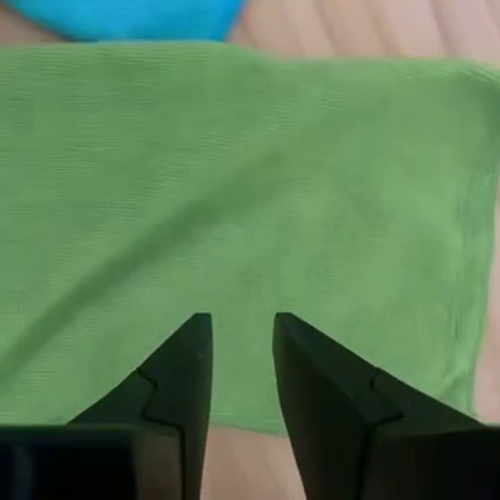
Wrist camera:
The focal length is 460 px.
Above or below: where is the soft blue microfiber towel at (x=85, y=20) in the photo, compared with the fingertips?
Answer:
above
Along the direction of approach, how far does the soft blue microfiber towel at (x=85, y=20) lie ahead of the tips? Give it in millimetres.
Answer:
137 mm
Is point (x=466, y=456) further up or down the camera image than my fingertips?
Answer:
down
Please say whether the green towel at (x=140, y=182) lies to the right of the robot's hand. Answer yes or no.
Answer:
no
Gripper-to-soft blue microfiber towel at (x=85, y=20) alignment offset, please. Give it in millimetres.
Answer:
left by 69 mm / up by 83 mm
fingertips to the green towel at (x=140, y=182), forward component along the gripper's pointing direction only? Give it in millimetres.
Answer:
115 mm
